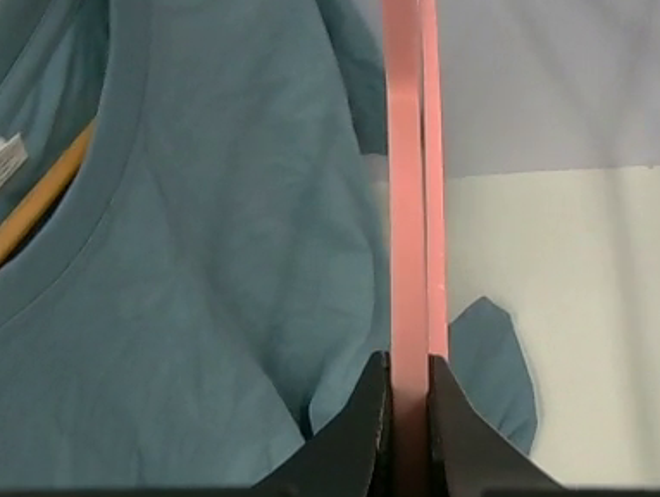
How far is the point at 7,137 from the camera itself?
0.277 metres

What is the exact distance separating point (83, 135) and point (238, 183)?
0.100m

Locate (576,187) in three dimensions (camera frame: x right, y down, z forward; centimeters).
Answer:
(22.7, -5.7, 60.2)

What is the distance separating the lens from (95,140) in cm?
29.6

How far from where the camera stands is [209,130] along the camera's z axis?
35.7 cm

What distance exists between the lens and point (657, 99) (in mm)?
525

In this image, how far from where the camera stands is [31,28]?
0.273 meters

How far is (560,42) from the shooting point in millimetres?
477

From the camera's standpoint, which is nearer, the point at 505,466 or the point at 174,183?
the point at 505,466

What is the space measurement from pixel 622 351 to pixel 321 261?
264 millimetres

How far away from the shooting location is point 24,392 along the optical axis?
0.293 m

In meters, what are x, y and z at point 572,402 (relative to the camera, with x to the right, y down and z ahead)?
(0.193, 0.123, 0.512)

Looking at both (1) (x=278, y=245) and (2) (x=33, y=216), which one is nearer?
(2) (x=33, y=216)

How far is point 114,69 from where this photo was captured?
29.3 cm

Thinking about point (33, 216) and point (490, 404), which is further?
point (490, 404)

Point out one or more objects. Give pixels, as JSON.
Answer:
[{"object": "hanger", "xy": [407, 204]}]

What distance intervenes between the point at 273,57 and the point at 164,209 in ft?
0.350

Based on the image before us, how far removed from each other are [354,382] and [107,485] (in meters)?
0.172
